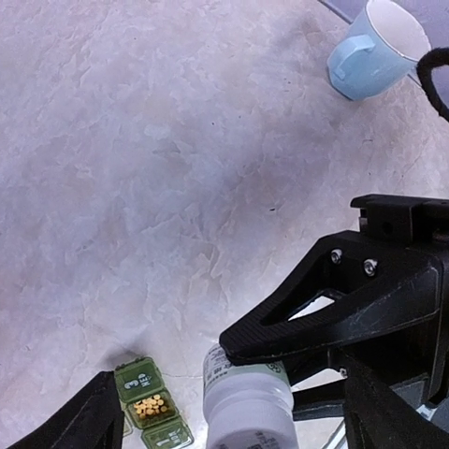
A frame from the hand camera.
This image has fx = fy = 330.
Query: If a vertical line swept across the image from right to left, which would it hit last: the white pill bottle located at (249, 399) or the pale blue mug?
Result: the white pill bottle
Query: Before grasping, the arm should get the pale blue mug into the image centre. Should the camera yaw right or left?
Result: right
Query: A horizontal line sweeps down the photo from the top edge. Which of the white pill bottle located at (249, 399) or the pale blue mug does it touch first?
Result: the pale blue mug
